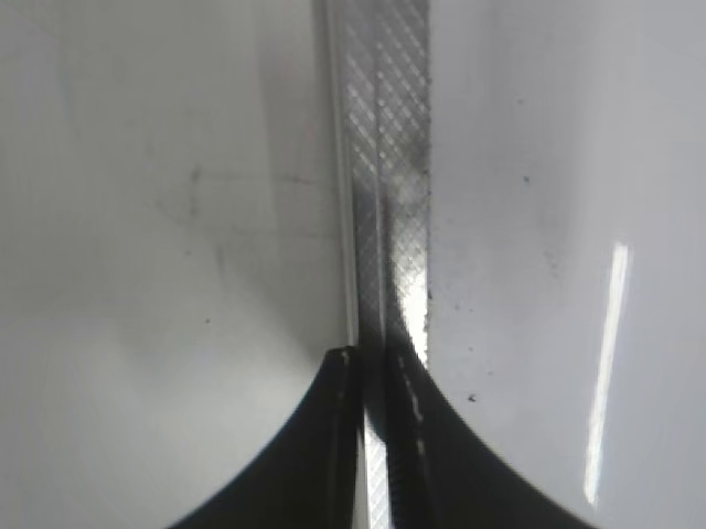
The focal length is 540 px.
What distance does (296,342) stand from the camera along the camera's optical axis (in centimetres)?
12.1

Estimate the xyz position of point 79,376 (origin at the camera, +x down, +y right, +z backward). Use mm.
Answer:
(27, -57, -115)

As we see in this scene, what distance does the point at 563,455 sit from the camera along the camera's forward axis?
14.3 cm

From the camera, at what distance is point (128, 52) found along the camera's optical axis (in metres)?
0.096

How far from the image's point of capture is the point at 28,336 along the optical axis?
11.0cm

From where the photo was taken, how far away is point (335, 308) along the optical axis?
0.113 meters

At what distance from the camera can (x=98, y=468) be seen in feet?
0.404

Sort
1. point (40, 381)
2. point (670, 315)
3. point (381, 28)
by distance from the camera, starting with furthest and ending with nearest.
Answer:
point (670, 315) > point (40, 381) > point (381, 28)

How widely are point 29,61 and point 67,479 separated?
0.293ft

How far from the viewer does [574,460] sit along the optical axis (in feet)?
0.475

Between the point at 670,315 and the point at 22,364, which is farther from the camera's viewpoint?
the point at 670,315

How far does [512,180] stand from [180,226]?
69mm

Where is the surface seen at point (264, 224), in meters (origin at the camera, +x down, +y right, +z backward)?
(-0.005, -0.018, -0.111)

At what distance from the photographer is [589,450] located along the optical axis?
14.5 cm

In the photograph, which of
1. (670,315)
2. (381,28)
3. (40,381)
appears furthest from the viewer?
(670,315)

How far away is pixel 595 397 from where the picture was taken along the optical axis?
0.455ft

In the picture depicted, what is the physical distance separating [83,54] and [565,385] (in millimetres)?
127

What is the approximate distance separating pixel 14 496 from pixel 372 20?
12.6cm

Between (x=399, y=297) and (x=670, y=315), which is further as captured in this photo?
(x=670, y=315)

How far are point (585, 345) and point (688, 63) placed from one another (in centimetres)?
6.6

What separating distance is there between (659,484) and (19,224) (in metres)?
0.173

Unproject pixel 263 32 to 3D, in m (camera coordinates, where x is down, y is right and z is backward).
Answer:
(-0.039, -0.016, -0.099)

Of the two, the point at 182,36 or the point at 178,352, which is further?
the point at 178,352
